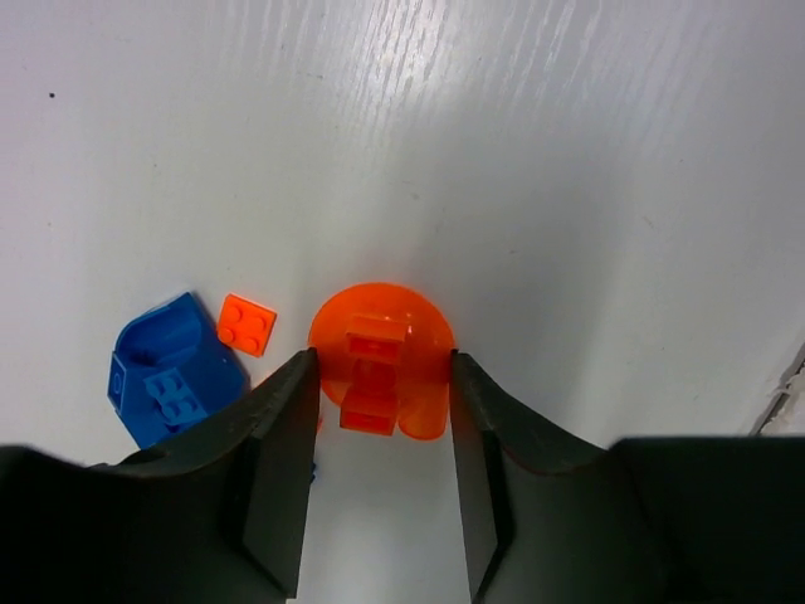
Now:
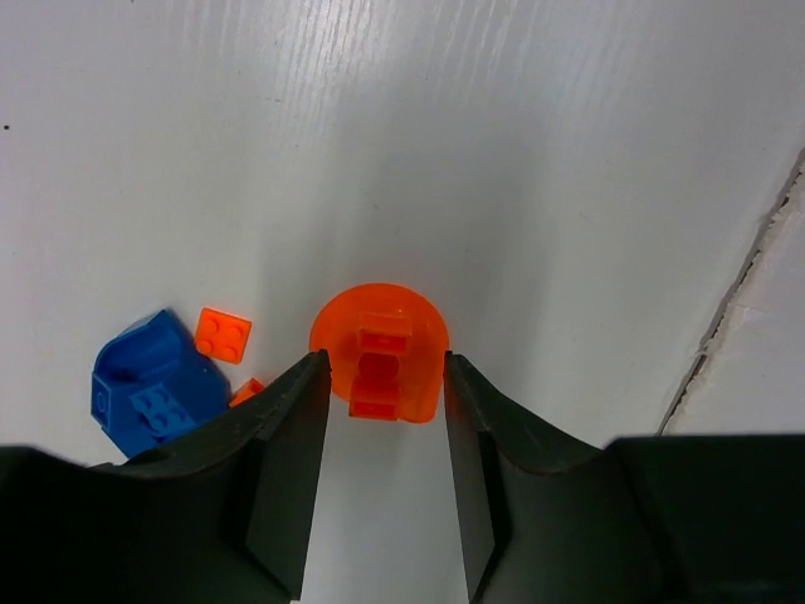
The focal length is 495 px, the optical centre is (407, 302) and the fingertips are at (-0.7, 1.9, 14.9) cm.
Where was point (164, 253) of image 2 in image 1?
[193, 234]
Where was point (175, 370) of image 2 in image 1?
[192, 357]
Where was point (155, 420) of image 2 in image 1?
[167, 408]
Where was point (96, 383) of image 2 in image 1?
[114, 363]
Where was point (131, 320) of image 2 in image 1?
[156, 301]
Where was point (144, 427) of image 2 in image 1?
[157, 413]
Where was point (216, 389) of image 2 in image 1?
[235, 381]
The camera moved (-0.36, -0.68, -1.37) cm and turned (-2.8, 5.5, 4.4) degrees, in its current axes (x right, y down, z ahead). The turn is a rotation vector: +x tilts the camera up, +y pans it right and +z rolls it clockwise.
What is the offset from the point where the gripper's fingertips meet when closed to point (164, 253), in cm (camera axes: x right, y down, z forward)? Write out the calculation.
In image 1: (193, 234)
Lens distortion: small
With the camera's turn undone = (193, 234) rotated by (2.8, -5.5, -4.4) degrees = (126, 225)
Parallax in x = 126 - 164 = -38 px
Pixels from centre = 126 - 407 = -281 px
Depth = (focal length × move right - pixels from centre × move ahead) / parallax = (495 × (-0.36) - (-281) × (-1.37)) / (-38) = (-178.2 - 384.97) / (-38) = -563.17 / (-38) = 14.8 cm
Right of the camera = (x - centre x) × depth / focal length = (164 - 407) × 14.8 / 495 = -7.3 cm
Down from the camera = (y - centre y) × depth / focal length = (253 - 302) × 14.8 / 495 = -1.5 cm
Offset = (right, down, depth) - fingertips = (-7.3, -1.5, 14.8) - (-0.7, 1.9, 14.9) = (-6.6, -3.4, -0.1) cm
Between the fingers? no
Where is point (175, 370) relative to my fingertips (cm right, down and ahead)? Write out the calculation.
In image 1: (192, 357)
Lens distortion: small
With the camera's turn undone = (192, 357) rotated by (2.8, -5.5, -4.4) degrees = (138, 354)
Parallax in x = 138 - 175 = -37 px
Pixels from centre = 138 - 407 = -269 px
Depth = (focal length × move right - pixels from centre × move ahead) / parallax = (495 × (-0.36) - (-269) × (-1.37)) / (-37) = (-178.2 - 368.53) / (-37) = -546.73 / (-37) = 14.8 cm
Right of the camera = (x - centre x) × depth / focal length = (175 - 407) × 14.8 / 495 = -6.9 cm
Down from the camera = (y - centre y) × depth / focal length = (370 - 302) × 14.8 / 495 = 2.0 cm
Offset = (right, down, depth) - fingertips = (-6.9, 2.0, 14.8) - (-0.7, 1.9, 14.9) = (-6.2, 0.1, -0.1) cm
Between the fingers? no
